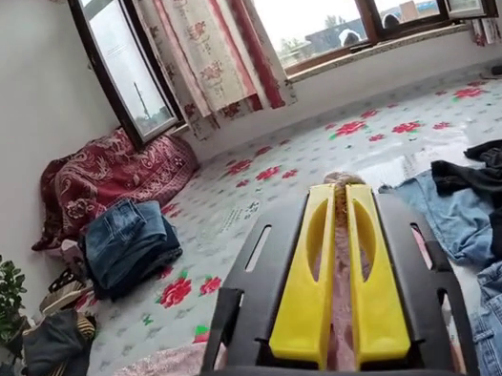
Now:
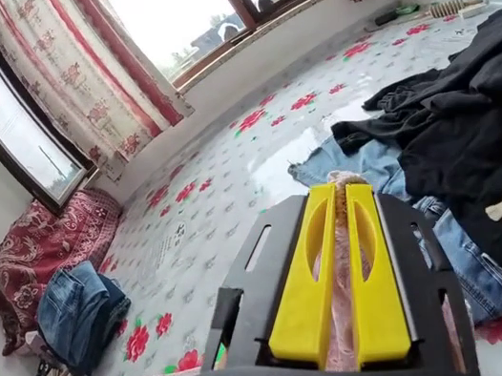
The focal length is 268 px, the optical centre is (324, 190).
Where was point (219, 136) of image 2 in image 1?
[314, 133]
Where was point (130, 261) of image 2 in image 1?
[193, 216]
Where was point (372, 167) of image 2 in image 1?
[462, 214]
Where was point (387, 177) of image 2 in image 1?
[475, 228]
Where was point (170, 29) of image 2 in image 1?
[292, 19]
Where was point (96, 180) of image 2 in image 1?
[184, 133]
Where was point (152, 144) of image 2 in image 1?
[249, 117]
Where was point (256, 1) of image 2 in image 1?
[383, 17]
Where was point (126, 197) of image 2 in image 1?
[206, 157]
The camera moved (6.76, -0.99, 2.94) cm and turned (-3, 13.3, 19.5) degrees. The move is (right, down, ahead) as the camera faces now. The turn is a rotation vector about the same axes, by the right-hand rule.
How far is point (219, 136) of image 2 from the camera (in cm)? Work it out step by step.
Same point in image 1: (314, 133)
Lens distortion: too large to triangulate
Depth by eye ≈ 147.5 cm
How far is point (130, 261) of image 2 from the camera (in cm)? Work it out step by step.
Same point in image 1: (193, 216)
Lens distortion: too large to triangulate
Depth by eye ≈ 101.4 cm
